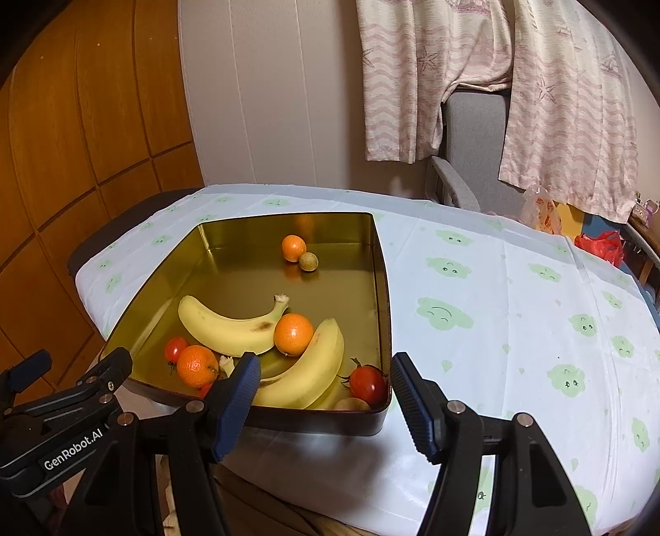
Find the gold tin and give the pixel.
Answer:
(382, 289)

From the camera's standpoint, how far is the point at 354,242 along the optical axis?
0.379 m

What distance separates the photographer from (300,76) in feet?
3.149

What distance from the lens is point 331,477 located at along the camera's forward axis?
14.9 cm

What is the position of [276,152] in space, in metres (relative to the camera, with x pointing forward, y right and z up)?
(1.296, -0.277, 0.780)

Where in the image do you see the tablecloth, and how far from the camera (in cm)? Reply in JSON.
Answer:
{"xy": [516, 313], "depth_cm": 25.1}

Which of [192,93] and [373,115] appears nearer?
[373,115]

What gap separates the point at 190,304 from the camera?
24.5cm

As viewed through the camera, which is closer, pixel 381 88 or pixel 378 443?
pixel 378 443

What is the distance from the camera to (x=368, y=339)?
24.5cm

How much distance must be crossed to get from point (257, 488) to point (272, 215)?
1.123ft

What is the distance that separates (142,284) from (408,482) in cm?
45.9

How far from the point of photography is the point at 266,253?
378mm

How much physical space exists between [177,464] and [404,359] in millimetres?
91

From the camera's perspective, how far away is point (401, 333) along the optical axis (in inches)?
9.85

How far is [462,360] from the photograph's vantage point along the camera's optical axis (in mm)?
216

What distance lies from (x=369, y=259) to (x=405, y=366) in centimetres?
26.4

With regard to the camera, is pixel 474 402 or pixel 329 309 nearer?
pixel 474 402

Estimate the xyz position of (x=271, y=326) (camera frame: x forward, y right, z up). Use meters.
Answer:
(0.236, -0.050, -0.037)
